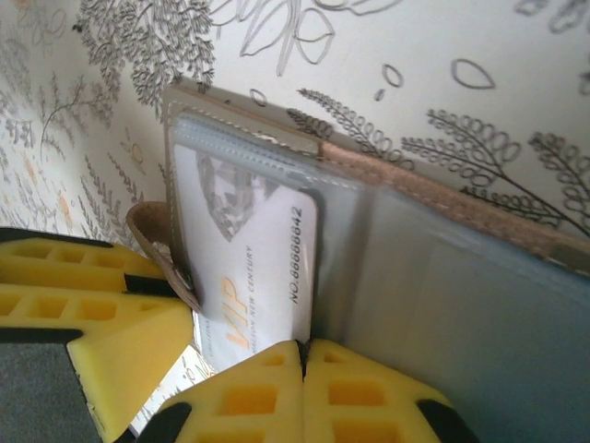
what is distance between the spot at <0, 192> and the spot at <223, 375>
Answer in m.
0.413

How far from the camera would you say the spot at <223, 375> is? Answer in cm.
7.3

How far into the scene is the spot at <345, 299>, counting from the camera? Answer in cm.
7.8

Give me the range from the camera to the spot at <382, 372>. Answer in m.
0.073

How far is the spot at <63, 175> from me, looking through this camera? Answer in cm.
20.7

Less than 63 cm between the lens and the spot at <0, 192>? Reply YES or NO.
YES

